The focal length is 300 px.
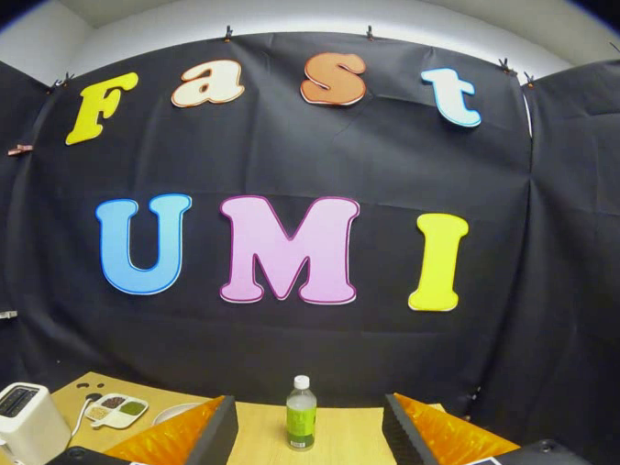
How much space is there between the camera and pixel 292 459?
0.441 metres

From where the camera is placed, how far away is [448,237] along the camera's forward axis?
761 millimetres

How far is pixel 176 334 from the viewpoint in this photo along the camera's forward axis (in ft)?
2.492

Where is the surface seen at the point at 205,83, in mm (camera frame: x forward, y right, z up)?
(802, -319, 555)

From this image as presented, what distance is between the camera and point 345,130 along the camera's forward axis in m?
0.785

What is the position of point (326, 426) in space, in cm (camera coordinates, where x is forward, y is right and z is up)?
(57.4, 3.9, -52.7)

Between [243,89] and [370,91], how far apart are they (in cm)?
37.0

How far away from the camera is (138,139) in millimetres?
794

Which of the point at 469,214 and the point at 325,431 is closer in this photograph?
the point at 325,431

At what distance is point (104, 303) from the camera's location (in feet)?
2.549

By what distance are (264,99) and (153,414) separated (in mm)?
1034

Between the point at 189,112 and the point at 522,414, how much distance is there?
1.462m

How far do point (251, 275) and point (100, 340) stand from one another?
2.039 ft

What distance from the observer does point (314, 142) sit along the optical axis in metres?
0.783

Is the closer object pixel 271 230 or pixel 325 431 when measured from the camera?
pixel 325 431

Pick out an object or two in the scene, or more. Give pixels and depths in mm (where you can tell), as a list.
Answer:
- bottle [301, 414]: 470 mm
- divided tray [117, 424]: 466 mm
- toaster [23, 423]

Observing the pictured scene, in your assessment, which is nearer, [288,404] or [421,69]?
[288,404]

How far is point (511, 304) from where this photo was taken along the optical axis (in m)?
0.754
